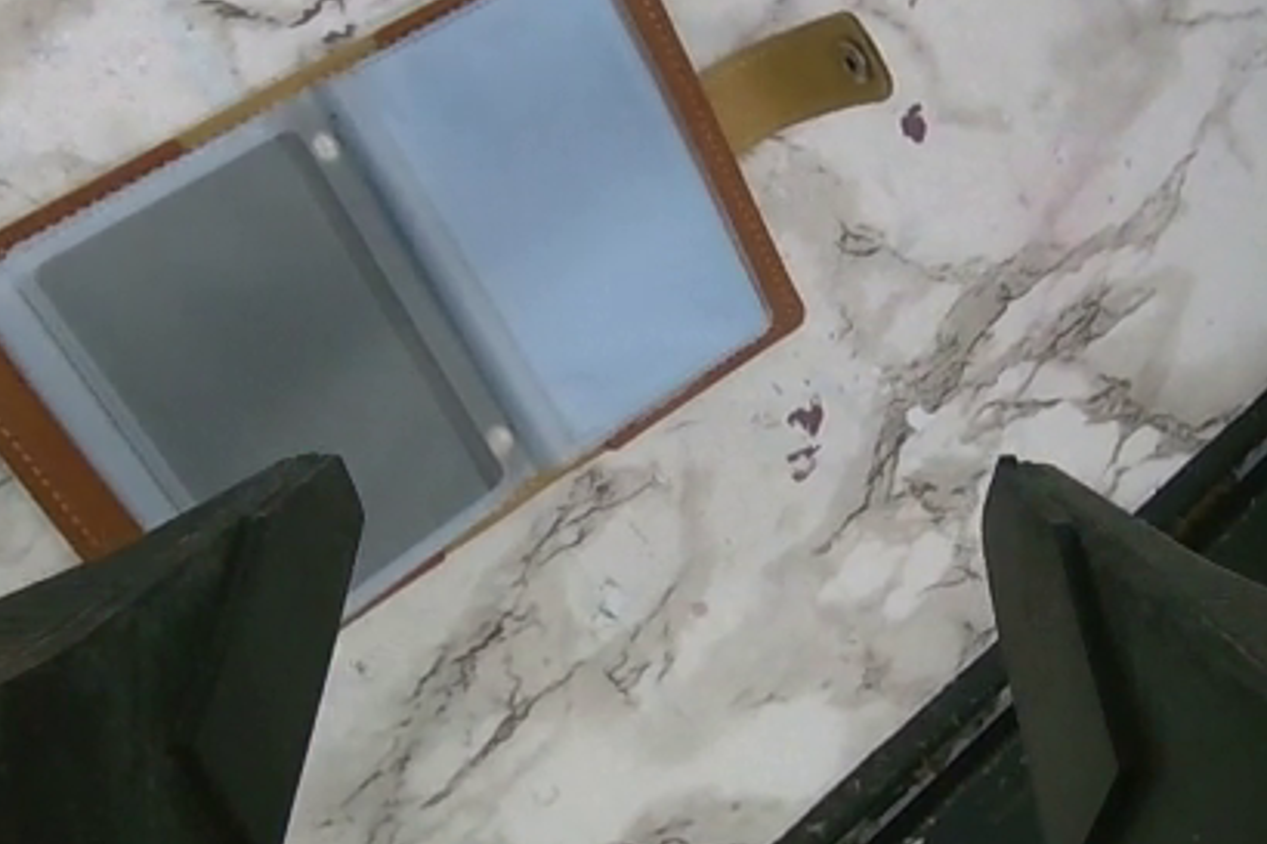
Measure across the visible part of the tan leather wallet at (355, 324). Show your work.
True size ~ 18.9 cm
Edges: (35, 496), (874, 47)
Size in the image = sqrt((874 - 35)**2 + (496 - 47)**2) = 952 px
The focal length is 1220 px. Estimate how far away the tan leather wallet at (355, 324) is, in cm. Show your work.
Depth = focal length * true size / size in the image = 1220 * 18.9 / 952 = 24.2 cm
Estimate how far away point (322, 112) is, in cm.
23.8
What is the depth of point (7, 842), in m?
0.08
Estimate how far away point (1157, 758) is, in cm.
9.6
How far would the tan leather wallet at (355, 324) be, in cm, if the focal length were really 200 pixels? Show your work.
Depth = focal length * true size / size in the image = 200 * 18.9 / 952 = 4.0 cm
